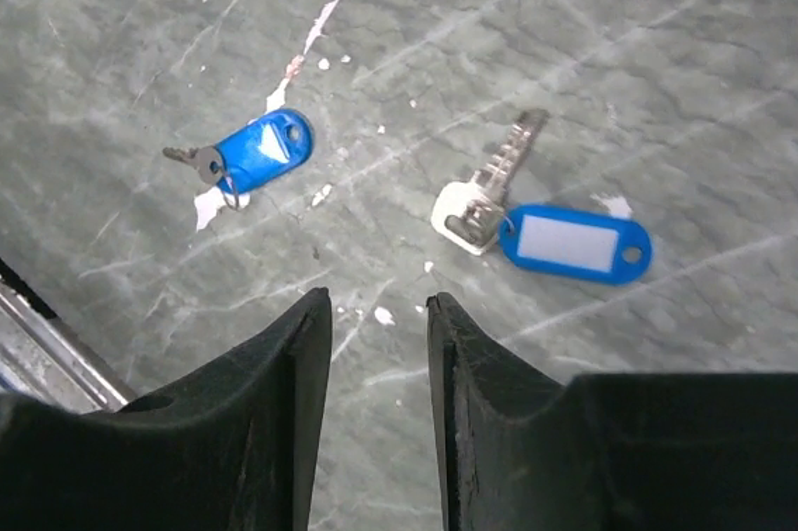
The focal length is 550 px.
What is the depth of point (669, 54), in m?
0.159
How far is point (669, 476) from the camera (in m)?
0.036
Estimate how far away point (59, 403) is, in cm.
30.2
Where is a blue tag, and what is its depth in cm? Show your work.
Location: (564, 242)
Endpoints: (499, 230), (651, 257)
Size in the image = √((651 − 499)² + (257 − 230)²) = 154 px
True size ≈ 4.9 cm
Depth = focal length × true size / size in the image = 550 × 4.9 / 154 = 17.5 cm
